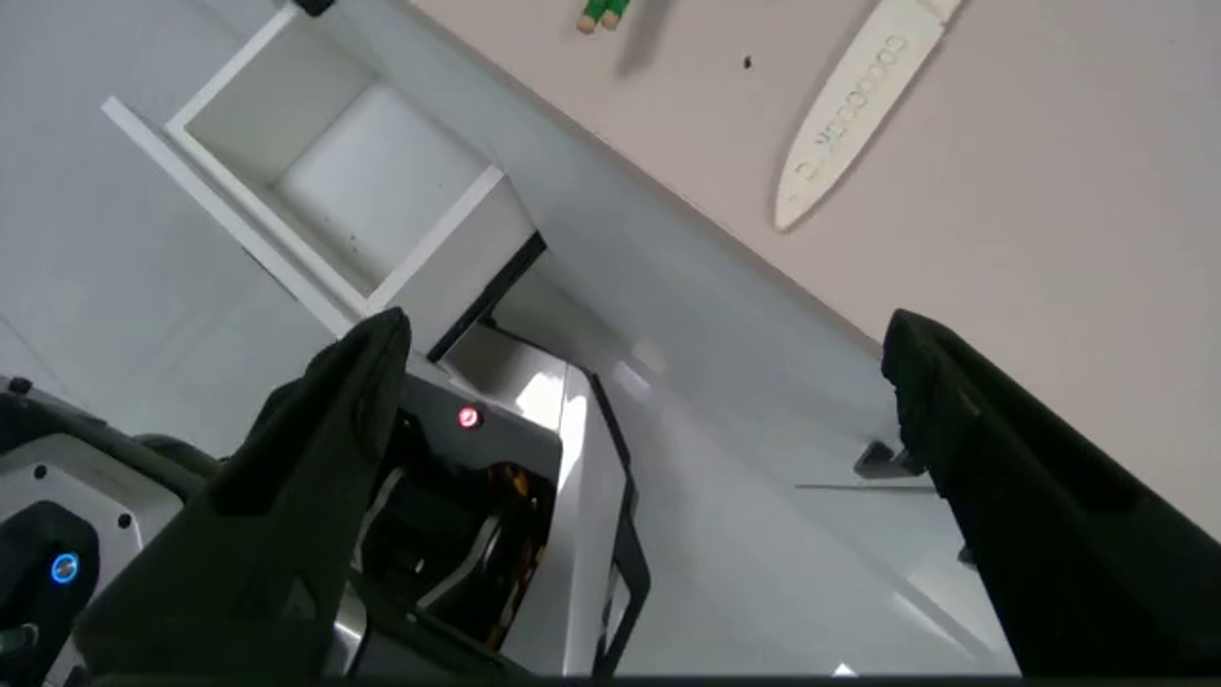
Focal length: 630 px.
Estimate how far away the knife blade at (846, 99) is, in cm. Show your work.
Actual span ≈ 2.7 cm
Opposite edges: (824, 85), (880, 122)
Span in the image = sqrt((880 - 824)^2 + (122 - 85)^2) = 67 px
Depth = focal length * actual span / span in the image = 630 * 2.7 / 67 = 25.4 cm
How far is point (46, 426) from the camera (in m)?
0.349
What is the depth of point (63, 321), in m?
1.207
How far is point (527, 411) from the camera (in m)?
0.795
